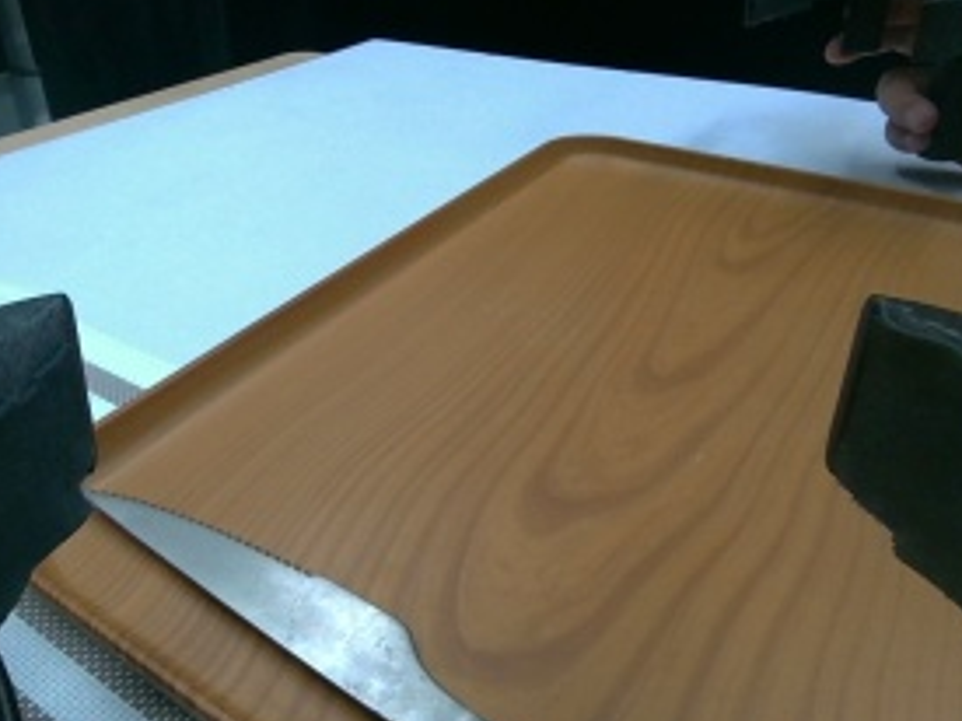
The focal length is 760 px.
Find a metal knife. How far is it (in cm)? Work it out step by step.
Position in the image: (330, 628)
Edge pixels: (295, 657), (344, 589)
Span in pixels = √((344 - 295)² + (657 - 589)²) = 84 px
Physical span ≈ 2.0 cm
Distance = focal length × physical span / span in pixels = 760 × 2.0 / 84 = 18.1 cm
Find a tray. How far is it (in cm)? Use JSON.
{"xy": [512, 428], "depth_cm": 23.2}
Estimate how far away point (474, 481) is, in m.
0.214
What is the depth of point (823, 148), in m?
0.460
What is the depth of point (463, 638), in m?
0.171
